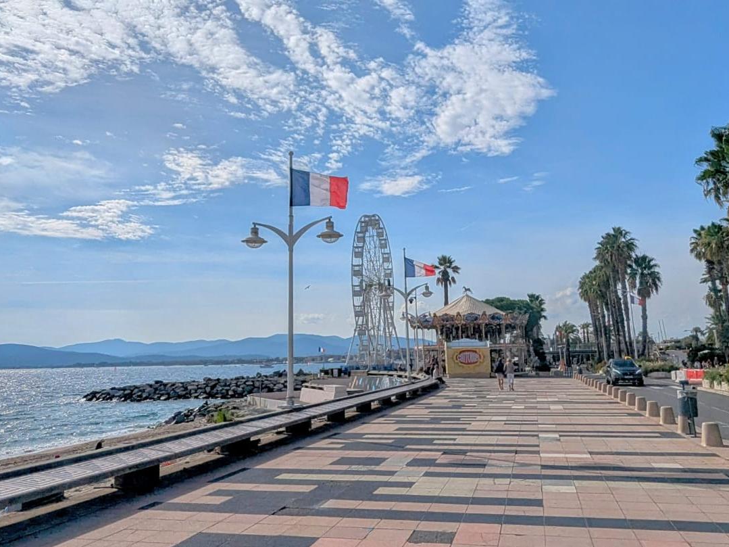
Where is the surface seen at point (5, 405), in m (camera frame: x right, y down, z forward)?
(-38.48, 14.14, 66.69)

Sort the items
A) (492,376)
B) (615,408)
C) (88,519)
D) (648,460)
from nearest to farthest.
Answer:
(88,519) < (648,460) < (615,408) < (492,376)

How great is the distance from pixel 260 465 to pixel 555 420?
30.6 feet

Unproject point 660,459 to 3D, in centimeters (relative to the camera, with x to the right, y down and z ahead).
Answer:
(467, 294, 1020)

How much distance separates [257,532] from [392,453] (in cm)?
528

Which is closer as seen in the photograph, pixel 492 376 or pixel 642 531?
pixel 642 531

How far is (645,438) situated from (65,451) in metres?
20.7

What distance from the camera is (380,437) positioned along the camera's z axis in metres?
13.5

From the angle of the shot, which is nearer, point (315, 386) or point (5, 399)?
point (315, 386)

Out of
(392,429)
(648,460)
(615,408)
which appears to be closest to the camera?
(648,460)

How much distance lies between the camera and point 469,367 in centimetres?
4796

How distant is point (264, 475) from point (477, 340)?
43.3 meters

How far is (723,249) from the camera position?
49592mm

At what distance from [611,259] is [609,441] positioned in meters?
61.0

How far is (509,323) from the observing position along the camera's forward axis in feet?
182

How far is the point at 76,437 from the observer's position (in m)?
36.7

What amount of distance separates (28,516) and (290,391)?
10220mm

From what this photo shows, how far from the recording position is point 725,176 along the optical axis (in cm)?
3298

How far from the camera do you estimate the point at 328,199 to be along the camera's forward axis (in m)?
18.5

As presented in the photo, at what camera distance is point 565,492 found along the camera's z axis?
25.8 feet

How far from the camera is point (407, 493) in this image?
309 inches

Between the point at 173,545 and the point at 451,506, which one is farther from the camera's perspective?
the point at 451,506

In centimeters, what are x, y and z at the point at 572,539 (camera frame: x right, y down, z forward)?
(190, 243, 587)
